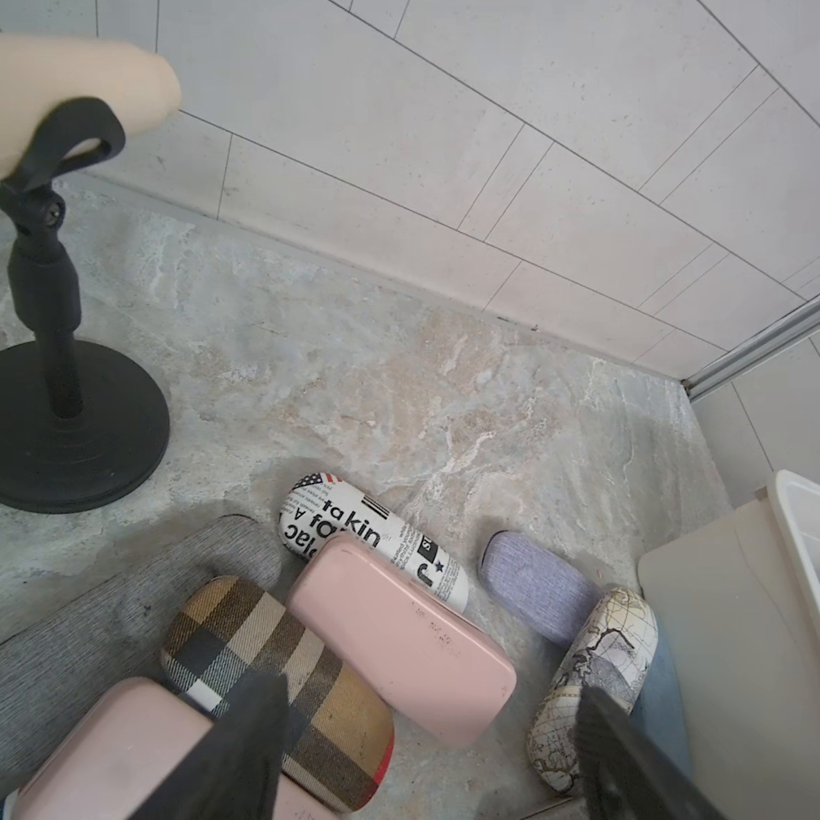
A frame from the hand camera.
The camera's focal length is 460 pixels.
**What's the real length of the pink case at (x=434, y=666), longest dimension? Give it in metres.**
0.163 m

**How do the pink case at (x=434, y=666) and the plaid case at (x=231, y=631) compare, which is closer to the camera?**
the plaid case

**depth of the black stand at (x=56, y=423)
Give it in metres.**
0.285 m

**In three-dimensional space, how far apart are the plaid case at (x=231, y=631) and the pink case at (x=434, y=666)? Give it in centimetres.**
13.5 cm

